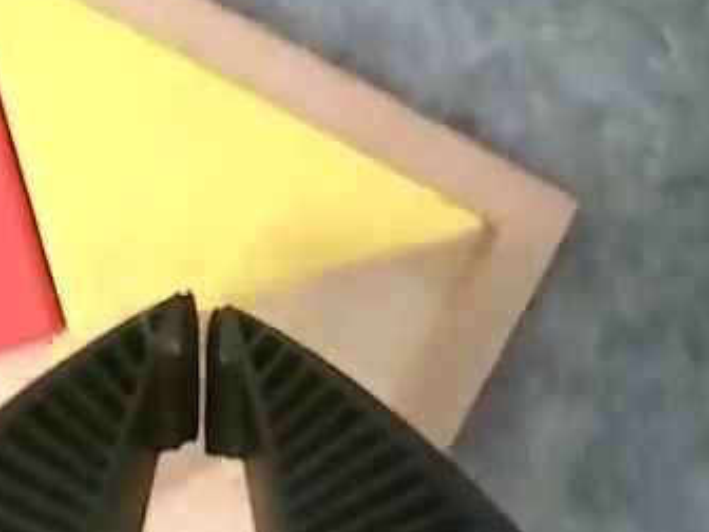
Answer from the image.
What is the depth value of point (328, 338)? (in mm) The z-distance from the camera to point (328, 338) is 157 mm.
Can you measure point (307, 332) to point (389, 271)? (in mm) distance from point (307, 332) to point (389, 271) is roughly 17 mm
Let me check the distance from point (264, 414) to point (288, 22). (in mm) The segment joining point (264, 414) and point (288, 22) has a length of 76 mm.
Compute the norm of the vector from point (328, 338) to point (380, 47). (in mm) In the real scene, point (328, 338) and point (380, 47) are separated by 50 mm, point to point.
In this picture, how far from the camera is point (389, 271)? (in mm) The depth at point (389, 271) is 155 mm.
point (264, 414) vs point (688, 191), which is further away In terms of distance to the camera, between point (264, 414) and point (688, 191) the larger belongs to point (688, 191).
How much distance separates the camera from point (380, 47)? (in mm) The camera is separated from point (380, 47) by 159 mm.
